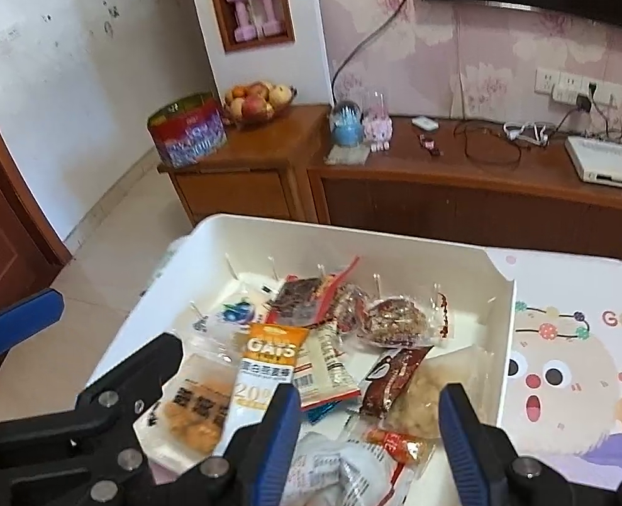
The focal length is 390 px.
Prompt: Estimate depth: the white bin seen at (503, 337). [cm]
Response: Roughly 24.6 cm.

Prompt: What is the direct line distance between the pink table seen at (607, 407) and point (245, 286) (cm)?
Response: Roughly 40.2 cm.

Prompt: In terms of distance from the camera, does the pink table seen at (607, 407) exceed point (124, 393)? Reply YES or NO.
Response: YES.

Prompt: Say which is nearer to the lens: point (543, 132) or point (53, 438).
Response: Point (53, 438).

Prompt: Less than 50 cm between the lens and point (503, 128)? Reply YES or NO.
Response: NO.

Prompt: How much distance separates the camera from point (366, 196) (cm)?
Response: Roughly 122.5 cm.

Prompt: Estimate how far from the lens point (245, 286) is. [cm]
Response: Roughly 44.4 cm.

